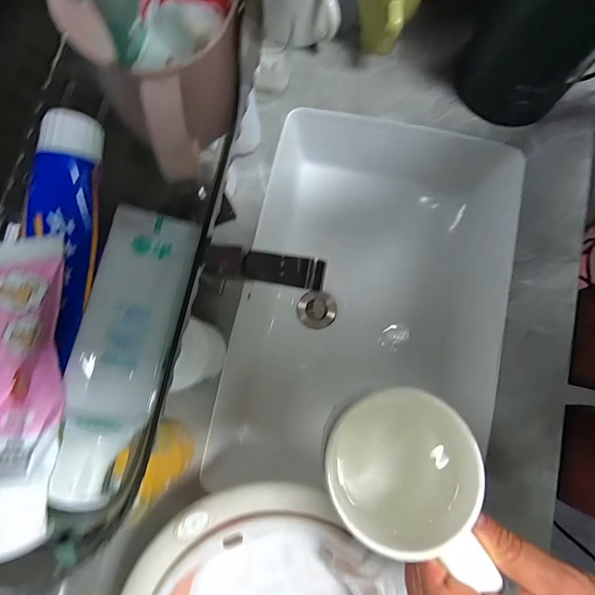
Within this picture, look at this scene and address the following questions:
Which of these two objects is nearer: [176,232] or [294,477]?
[176,232]

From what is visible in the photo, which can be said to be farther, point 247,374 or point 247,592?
point 247,374

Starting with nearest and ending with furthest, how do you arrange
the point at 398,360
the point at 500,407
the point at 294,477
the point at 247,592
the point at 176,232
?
the point at 176,232 → the point at 247,592 → the point at 500,407 → the point at 294,477 → the point at 398,360

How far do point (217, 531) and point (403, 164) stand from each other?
499 mm

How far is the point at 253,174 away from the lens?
0.499 m

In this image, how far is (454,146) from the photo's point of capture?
0.492 meters

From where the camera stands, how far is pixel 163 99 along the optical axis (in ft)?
0.471

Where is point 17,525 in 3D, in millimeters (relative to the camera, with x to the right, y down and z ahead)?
(-110, 89, 141)

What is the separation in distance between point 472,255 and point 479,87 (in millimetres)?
241

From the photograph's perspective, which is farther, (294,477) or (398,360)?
(398,360)

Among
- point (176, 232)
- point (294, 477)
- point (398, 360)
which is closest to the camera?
point (176, 232)

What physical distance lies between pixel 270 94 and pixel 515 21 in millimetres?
301

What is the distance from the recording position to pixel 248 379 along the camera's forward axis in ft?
1.744

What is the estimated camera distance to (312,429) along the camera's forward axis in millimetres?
529

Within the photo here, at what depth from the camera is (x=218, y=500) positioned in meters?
0.332

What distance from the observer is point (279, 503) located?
1.092 feet

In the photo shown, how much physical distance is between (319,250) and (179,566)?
41.9 cm

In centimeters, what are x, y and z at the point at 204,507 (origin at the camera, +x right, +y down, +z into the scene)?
(-8.5, 19.2, 32.9)

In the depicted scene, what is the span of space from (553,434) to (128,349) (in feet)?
1.537

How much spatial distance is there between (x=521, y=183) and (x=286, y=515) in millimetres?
507

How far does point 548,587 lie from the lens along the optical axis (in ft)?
0.604

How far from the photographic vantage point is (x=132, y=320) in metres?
0.175

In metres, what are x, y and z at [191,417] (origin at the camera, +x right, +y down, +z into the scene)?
(-0.142, 0.161, 0.483)
